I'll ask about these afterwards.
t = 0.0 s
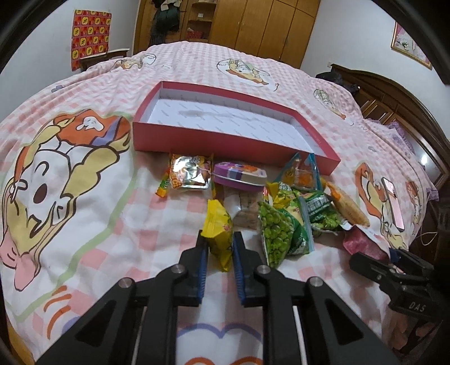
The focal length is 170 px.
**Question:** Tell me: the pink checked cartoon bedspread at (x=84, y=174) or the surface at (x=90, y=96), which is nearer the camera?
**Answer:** The pink checked cartoon bedspread at (x=84, y=174)

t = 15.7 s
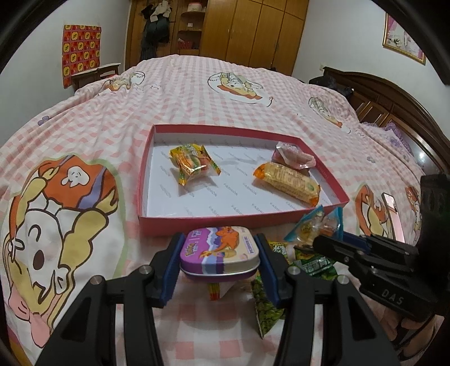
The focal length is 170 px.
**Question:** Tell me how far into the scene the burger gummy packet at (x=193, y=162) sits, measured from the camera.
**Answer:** 0.203 m

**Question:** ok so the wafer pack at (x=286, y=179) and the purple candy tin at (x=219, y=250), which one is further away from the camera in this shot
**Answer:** The wafer pack

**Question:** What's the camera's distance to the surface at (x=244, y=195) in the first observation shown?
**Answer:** 0.151 m

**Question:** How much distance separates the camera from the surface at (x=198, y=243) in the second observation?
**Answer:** 0.106 m

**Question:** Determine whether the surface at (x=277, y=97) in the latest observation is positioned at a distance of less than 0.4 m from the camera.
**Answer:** No

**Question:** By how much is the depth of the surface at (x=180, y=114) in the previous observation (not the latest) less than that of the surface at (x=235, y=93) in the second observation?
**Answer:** 0.347 m

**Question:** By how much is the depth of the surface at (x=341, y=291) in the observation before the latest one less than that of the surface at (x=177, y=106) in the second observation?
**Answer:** 0.257 m

